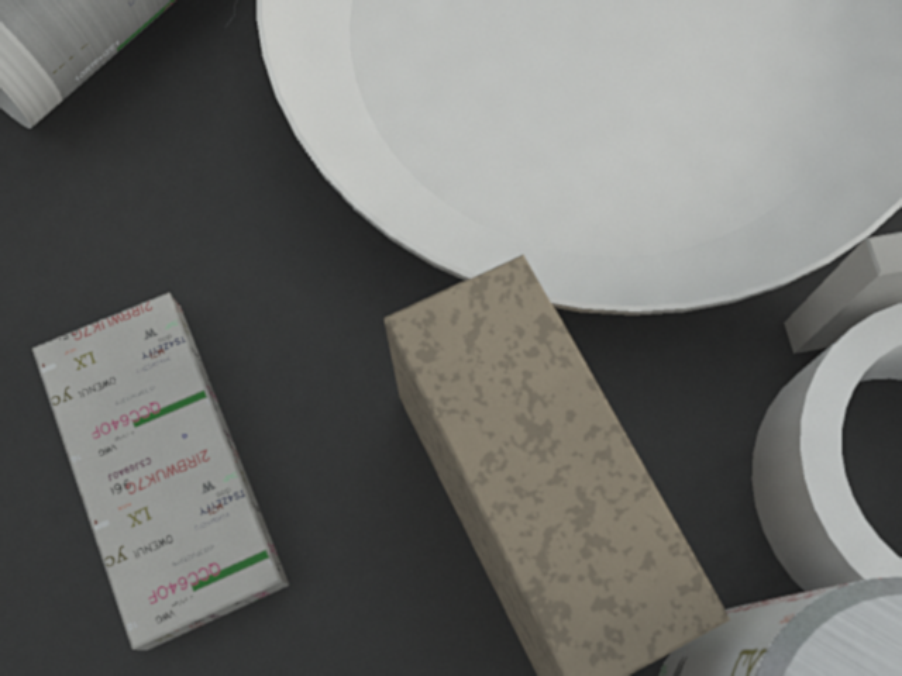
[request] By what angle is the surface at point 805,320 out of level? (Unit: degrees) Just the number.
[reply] 90
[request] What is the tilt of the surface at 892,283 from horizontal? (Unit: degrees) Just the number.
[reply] 90
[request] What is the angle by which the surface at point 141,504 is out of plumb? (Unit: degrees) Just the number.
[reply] 90
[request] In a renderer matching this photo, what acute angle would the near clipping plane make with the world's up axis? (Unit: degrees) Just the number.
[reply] 71
